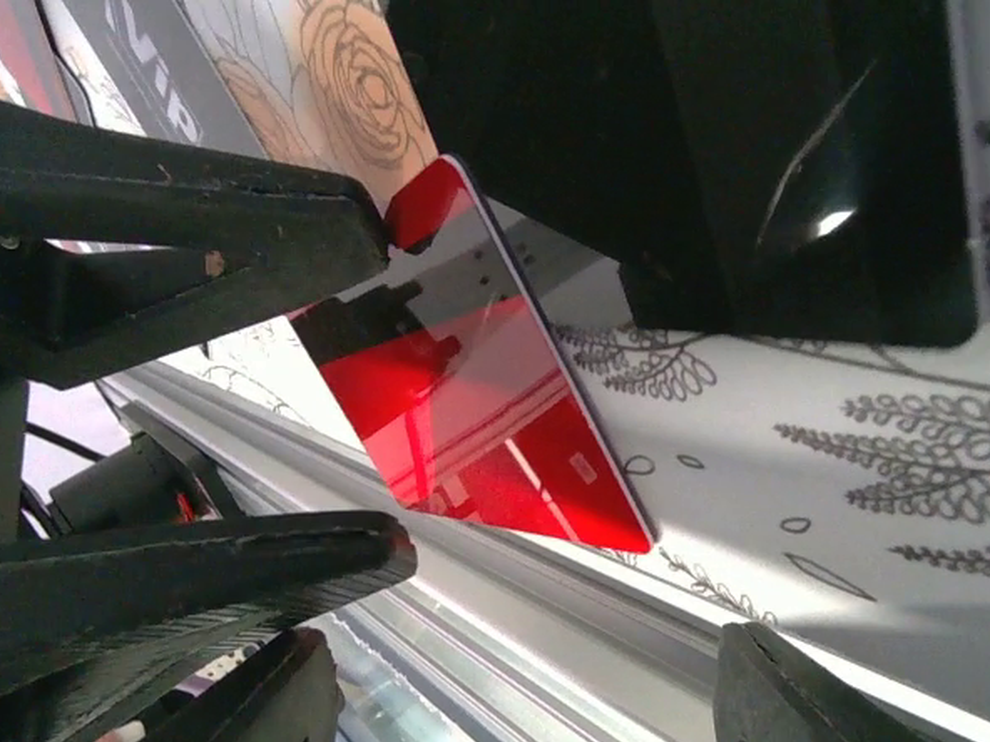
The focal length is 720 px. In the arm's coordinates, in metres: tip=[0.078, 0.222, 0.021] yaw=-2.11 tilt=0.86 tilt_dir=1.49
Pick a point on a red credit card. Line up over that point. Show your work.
Red credit card: at (430, 346)
Going straight down, the gripper lands at: (627, 578)
Gap right in the image: about -0.040 m
Gap up in the image: about 0.022 m
Image right, in the arm's axes = (cos(yaw), sin(yaw)) = (cos(-2.11), sin(-2.11)) = (-0.513, -0.858)
Image up, in the arm's axes = (-sin(yaw), cos(yaw)) = (0.858, -0.513)
Move = gap right * image right + gap up * image up = -0.040 * (-0.513, -0.858) + 0.022 * (0.858, -0.513) = (0.039, 0.023) m
New position = tip + move = (0.078, 0.222) + (0.039, 0.023) = (0.117, 0.245) m
Length of the move = sqrt(0.039^2 + 0.023^2) = 0.045 m
Lined up before the move (within 0.02 m)? 0.045 >= 0.02, so no
